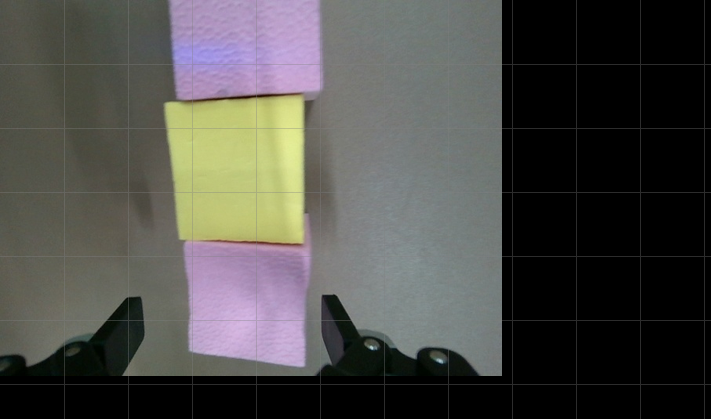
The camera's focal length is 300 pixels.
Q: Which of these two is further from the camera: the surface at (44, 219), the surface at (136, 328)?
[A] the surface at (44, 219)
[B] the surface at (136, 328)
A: A
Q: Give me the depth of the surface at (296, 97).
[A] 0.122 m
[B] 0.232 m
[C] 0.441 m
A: A
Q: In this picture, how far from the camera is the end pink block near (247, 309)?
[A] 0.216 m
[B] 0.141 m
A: B
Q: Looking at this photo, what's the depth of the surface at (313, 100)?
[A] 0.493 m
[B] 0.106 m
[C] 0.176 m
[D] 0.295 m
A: C
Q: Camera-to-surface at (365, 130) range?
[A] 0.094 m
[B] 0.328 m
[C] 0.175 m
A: C
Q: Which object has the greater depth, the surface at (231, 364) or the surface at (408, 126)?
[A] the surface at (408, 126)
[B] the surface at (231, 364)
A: B
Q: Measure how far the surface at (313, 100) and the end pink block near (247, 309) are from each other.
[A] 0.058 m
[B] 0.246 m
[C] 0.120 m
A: C
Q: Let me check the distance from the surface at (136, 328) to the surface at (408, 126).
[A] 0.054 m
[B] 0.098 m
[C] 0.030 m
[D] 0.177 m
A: D
